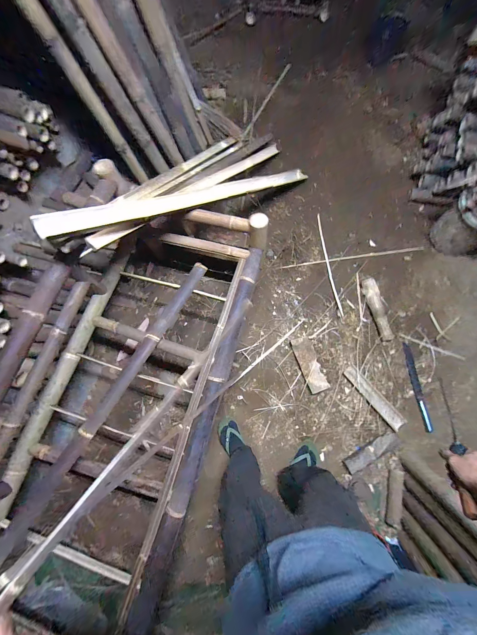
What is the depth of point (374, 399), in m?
1.274
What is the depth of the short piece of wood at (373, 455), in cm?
122.0
